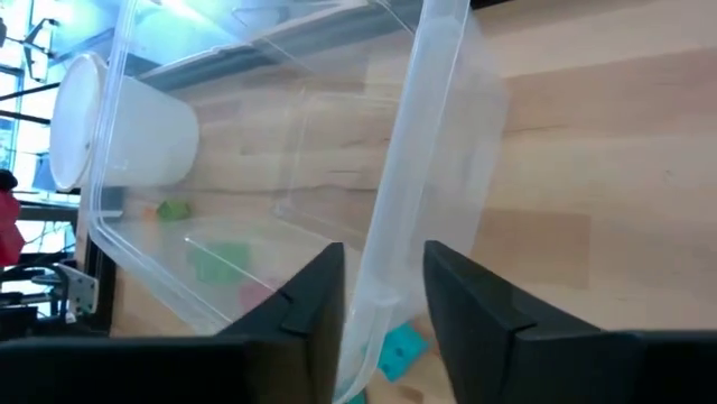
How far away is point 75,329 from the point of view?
53.8 cm

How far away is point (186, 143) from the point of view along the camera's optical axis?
0.447 meters

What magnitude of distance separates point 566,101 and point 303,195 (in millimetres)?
221

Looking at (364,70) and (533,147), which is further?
(364,70)

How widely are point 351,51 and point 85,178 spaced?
32.9 centimetres

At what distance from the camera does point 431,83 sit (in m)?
0.115

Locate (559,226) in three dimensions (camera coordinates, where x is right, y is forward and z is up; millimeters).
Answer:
(121, 216, -15)

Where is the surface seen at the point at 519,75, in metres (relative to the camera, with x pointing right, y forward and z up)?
(0.106, 0.237, 0.081)

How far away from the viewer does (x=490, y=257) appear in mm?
238

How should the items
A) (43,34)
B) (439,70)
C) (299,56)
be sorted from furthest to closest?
(43,34) → (299,56) → (439,70)

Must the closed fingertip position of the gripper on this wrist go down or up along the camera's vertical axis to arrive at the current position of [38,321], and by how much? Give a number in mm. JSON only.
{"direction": "down", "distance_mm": 153}

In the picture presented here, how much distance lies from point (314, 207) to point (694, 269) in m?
0.258

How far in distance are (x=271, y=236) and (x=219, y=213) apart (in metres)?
0.094

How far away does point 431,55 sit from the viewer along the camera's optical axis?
4.47 inches

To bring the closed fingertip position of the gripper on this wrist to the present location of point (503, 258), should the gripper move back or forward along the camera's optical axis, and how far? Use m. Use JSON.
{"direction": "forward", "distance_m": 0.124}

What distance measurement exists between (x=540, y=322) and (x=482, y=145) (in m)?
0.184

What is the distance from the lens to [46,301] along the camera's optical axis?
1.793 ft

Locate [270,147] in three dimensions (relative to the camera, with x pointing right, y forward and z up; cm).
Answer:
(-8.8, 37.4, 5.5)

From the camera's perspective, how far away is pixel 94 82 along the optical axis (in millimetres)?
426

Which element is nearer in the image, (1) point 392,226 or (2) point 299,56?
(1) point 392,226

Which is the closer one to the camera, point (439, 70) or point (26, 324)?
point (439, 70)

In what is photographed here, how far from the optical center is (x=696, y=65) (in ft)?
0.611

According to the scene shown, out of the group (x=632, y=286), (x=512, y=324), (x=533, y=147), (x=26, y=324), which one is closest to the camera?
(x=512, y=324)

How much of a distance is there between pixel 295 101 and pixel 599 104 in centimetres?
25.4

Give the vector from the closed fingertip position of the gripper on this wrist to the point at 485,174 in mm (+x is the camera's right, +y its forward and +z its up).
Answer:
(74, 130, 36)

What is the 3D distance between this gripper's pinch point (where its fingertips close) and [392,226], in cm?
1.3

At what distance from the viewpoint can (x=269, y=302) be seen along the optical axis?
0.070 metres
